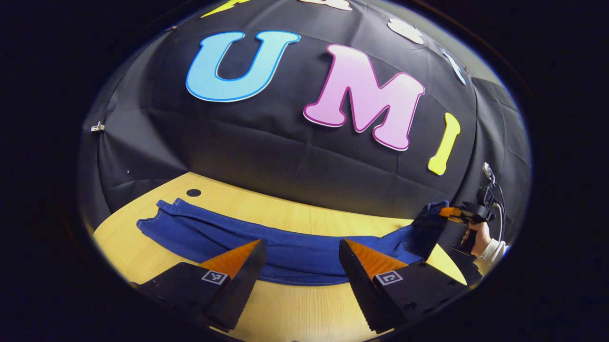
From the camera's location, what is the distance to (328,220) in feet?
1.65

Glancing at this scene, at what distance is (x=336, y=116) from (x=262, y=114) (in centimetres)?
20.0

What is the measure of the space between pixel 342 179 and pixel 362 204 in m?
0.17

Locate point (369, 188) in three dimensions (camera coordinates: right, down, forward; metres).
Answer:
(0.238, 0.062, 0.506)

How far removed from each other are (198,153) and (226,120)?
0.621 ft

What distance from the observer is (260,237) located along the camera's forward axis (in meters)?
0.33

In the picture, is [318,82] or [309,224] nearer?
[318,82]

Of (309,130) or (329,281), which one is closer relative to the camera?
(329,281)

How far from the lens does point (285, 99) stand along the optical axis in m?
0.36

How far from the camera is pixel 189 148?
1.416 feet

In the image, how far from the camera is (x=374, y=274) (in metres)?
0.07

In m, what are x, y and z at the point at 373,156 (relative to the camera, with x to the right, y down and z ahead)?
(0.220, -0.061, 0.441)

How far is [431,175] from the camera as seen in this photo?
0.47 meters

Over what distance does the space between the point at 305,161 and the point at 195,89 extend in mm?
443

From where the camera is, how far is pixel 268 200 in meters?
0.53

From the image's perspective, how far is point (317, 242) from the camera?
37.3 cm

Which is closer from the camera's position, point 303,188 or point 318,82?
point 318,82
